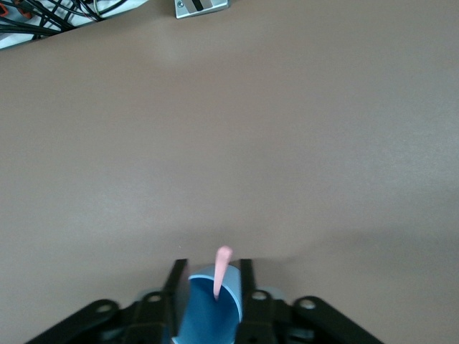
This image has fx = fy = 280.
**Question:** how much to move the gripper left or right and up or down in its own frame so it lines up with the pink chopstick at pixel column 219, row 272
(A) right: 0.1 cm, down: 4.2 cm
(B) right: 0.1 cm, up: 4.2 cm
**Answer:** (A) right: 0.1 cm, down: 4.2 cm

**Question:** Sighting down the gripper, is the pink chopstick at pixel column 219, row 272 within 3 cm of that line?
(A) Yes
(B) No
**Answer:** (B) No

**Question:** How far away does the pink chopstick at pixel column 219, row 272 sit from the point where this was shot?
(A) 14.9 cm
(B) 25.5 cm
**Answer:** (B) 25.5 cm

